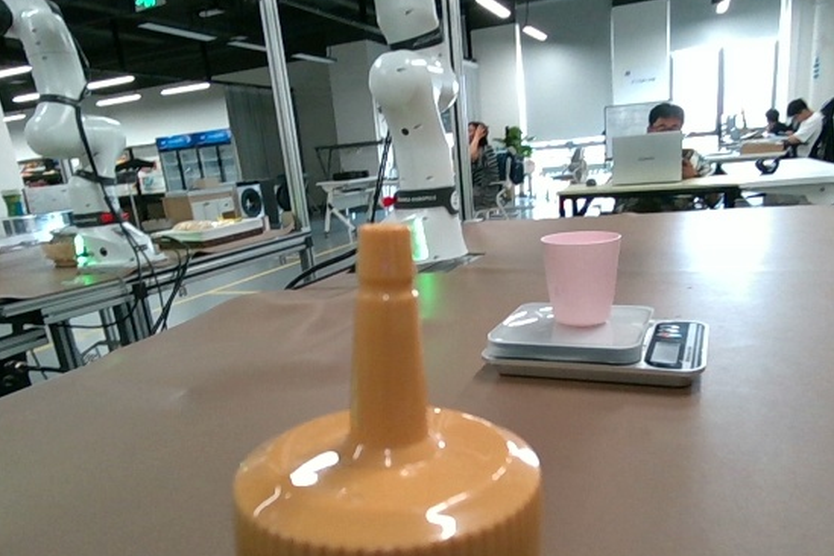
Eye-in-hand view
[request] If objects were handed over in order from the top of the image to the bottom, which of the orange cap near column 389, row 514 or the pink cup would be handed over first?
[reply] The pink cup
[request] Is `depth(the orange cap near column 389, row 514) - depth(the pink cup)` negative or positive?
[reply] Negative
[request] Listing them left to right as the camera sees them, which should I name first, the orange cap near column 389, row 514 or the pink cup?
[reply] The orange cap
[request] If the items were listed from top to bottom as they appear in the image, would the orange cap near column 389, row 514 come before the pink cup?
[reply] No
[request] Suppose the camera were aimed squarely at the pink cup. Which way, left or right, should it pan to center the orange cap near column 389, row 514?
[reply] Left
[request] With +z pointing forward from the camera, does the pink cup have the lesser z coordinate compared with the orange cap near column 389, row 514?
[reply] No
